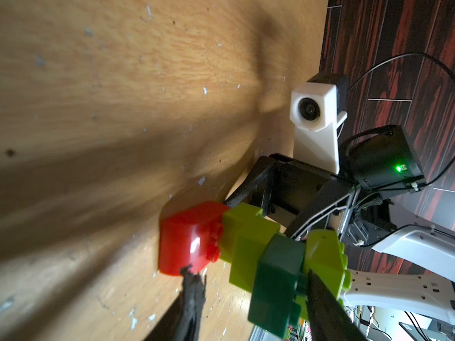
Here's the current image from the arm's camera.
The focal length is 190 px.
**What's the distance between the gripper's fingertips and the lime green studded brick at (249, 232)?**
Approx. 1.1 in

